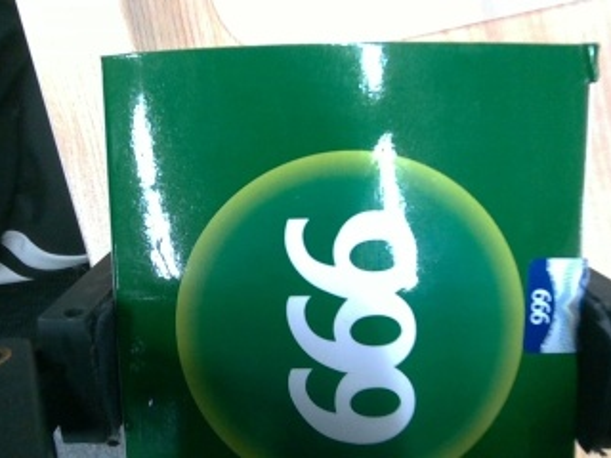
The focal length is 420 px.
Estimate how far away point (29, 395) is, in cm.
5.5
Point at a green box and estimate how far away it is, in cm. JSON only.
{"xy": [346, 178], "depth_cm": 6.5}
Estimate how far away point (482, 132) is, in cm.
6.4
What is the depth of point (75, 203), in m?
0.144
